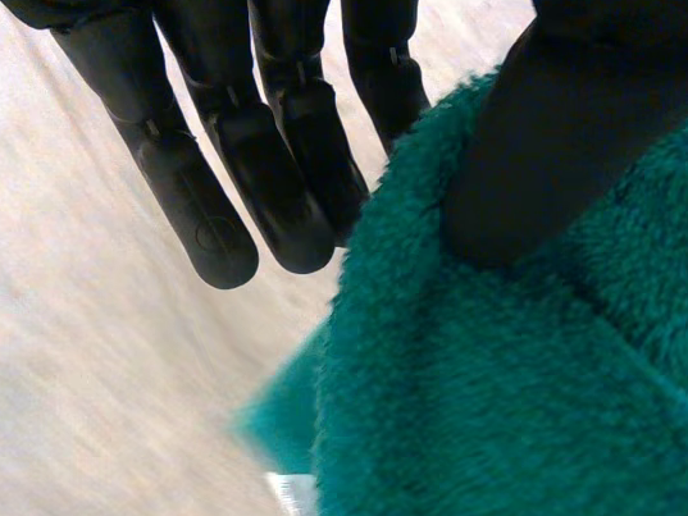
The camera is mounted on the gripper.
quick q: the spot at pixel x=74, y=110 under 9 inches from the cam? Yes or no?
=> No
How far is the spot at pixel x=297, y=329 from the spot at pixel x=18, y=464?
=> Around 11.2 inches
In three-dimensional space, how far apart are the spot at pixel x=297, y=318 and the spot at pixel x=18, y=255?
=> Around 11.3 inches
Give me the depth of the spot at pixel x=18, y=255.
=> Around 19.7 inches
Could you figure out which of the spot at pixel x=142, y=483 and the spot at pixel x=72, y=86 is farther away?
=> The spot at pixel x=72, y=86
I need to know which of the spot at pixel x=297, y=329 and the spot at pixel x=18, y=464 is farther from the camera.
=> The spot at pixel x=297, y=329
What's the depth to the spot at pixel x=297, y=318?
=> Around 22.6 inches
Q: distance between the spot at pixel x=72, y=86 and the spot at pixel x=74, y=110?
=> Around 1.3 inches
